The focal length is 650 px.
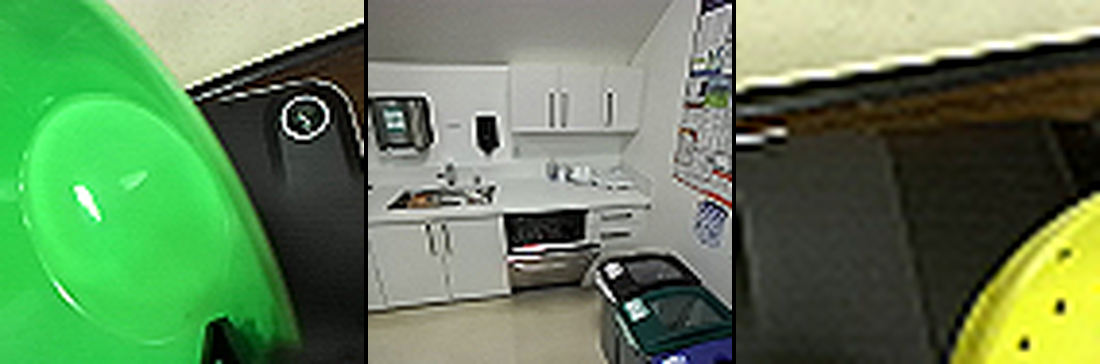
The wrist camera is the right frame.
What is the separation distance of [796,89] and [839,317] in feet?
1.361

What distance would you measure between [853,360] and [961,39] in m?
0.555

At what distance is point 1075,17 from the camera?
3.182ft

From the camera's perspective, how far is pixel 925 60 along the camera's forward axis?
875mm

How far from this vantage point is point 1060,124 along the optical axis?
643 millimetres

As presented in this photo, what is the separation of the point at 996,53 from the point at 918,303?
512 millimetres

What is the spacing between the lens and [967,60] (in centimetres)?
89.7

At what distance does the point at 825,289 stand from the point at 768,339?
0.178 feet

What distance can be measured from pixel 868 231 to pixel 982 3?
533 mm

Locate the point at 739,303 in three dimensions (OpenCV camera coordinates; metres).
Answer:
(-0.125, 0.085, 0.443)

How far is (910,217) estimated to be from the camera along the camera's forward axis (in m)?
0.558

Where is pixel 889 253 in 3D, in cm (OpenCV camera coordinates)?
(-2.3, 5.4, 49.3)

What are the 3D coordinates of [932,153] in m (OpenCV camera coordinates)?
(0.011, -0.026, 0.592)

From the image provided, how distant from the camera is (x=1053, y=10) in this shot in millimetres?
960

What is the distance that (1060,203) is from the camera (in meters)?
0.616

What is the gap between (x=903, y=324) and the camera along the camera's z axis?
48.0 cm

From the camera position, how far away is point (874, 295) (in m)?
0.479
